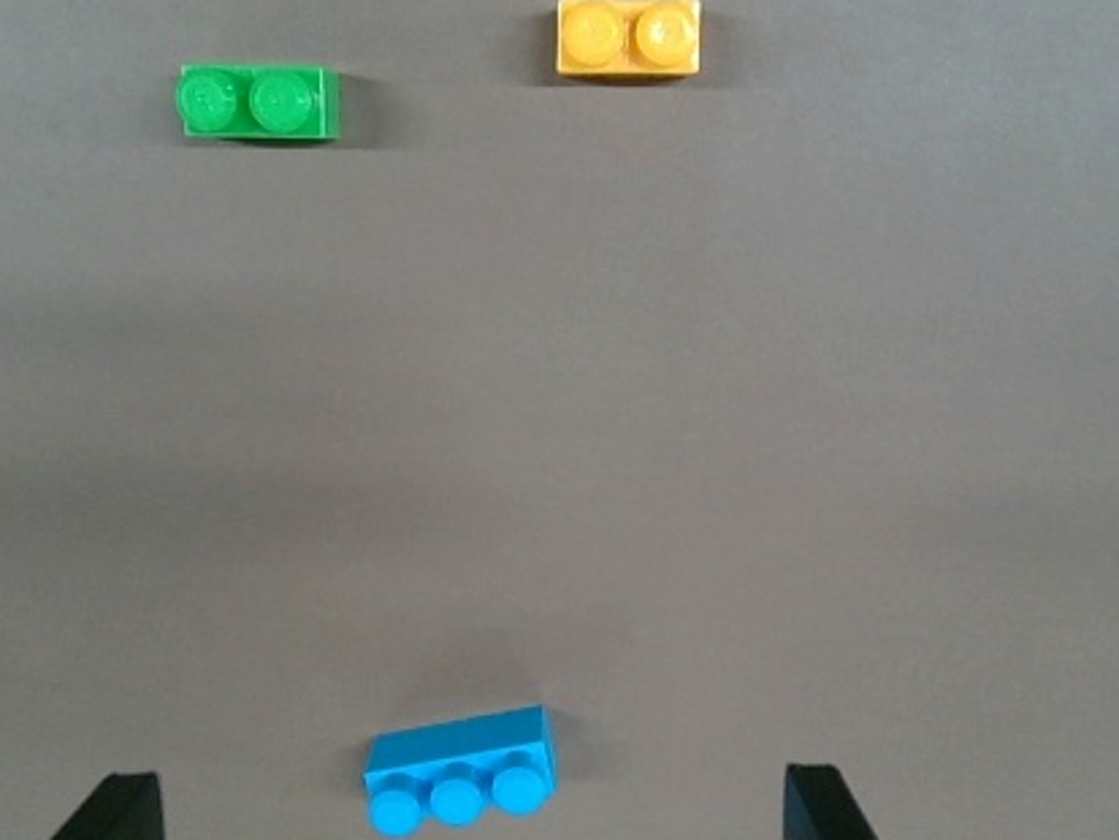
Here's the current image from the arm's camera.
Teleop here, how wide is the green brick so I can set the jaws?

3.1 cm

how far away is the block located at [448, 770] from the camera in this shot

54.1 cm

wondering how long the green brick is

6.8 cm

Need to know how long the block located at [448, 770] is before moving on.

9.7 cm

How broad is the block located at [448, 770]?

5.6 cm

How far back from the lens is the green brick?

45.2 cm

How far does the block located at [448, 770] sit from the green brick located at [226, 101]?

34.4 cm

